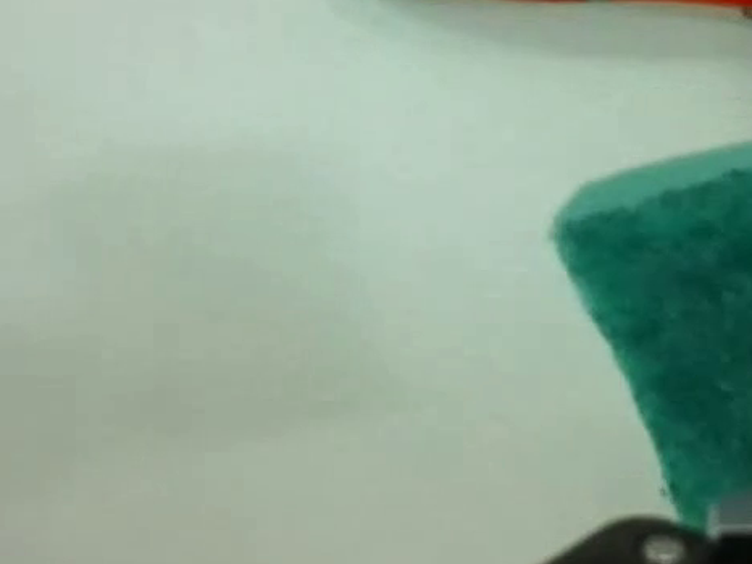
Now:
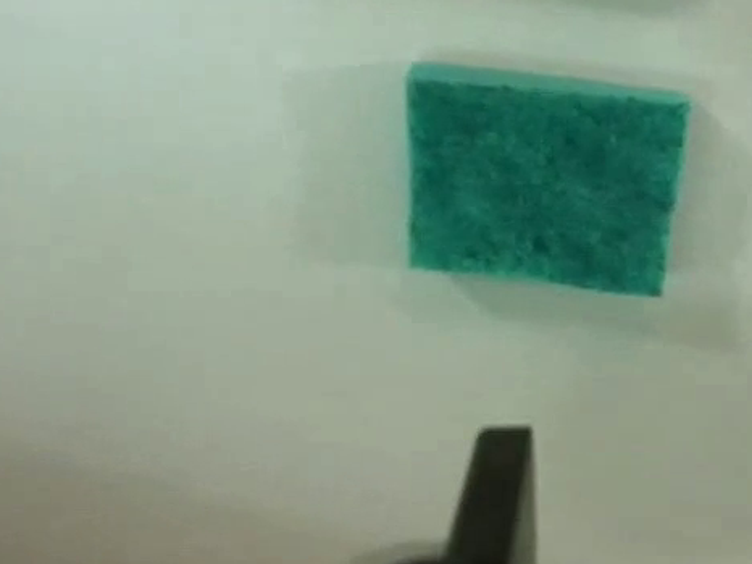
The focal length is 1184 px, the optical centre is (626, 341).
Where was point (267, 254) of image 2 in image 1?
[398, 448]
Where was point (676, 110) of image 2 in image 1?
out of view
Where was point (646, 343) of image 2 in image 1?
out of view
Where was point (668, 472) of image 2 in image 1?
out of view
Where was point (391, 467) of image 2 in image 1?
out of view
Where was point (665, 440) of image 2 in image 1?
out of view
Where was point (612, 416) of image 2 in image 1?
out of view
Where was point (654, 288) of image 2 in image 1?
out of view
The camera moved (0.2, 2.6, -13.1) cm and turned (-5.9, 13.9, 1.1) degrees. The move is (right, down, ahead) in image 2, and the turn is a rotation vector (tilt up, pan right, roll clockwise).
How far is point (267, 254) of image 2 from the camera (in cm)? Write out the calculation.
Match in image 1: (398, 448)
Lens distortion: small
Corrected for the turn = (398, 448) rotated by (5.9, -13.9, -1.1) degrees = (82, 336)
Shift in x = 82 - 267 = -185 px
Pixels from centre = 82 - 626 = -544 px
Depth = (focal length * move right - pixels from centre * move ahead) / shift = (1184 * 0.2 - (-544) * (-13.1)) / (-185) = (236.8 - 7126.4) / (-185) = -6889.6 / (-185) = 37.2 cm
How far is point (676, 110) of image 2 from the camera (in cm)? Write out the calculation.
Match in image 1: out of view, so can't triangulate
Depth ~ 34.6 cm
